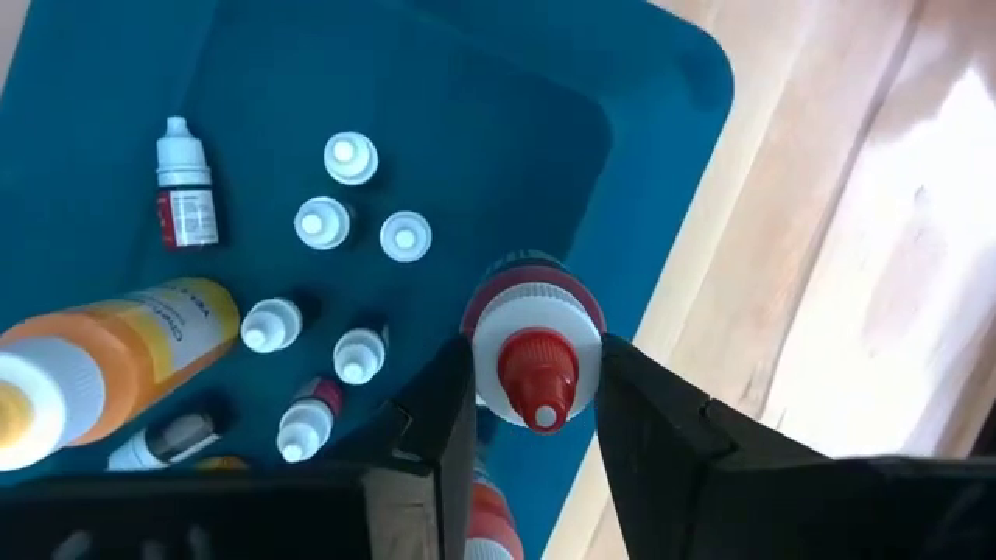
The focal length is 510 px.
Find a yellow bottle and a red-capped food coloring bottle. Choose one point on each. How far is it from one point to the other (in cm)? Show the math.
Yellow bottle: pixel (98, 358), depth ≈ 12.5 cm
Red-capped food coloring bottle: pixel (534, 319), depth ≈ 10.6 cm
Offset across the image ≈ 10.8 cm
Depth offset = 12.5 - 10.6 = 1.9 cm
Straight-line distance = sqrt(offset across the image^2 + depth offset^2) = sqrt(10.8^2 + 1.9^2) = 11.0 cm
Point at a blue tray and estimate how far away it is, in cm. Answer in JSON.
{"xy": [540, 108], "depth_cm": 21.2}
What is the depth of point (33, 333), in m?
0.12
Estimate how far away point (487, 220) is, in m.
0.21
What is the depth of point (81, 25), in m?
0.14
